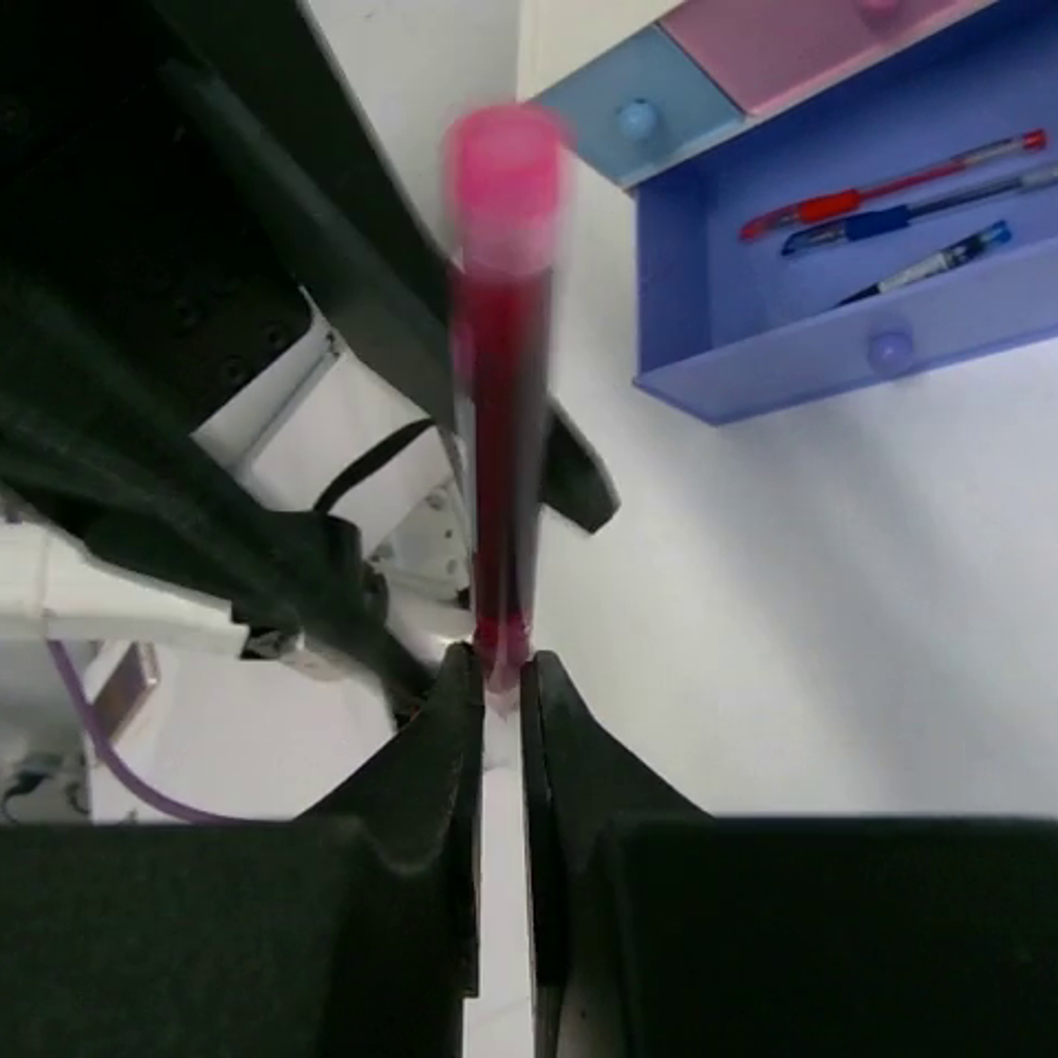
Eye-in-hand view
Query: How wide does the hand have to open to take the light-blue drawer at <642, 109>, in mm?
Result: My estimate is 69 mm.
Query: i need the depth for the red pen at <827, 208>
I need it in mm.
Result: Estimated at 443 mm.
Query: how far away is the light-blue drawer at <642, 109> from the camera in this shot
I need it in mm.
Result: Close to 391 mm.
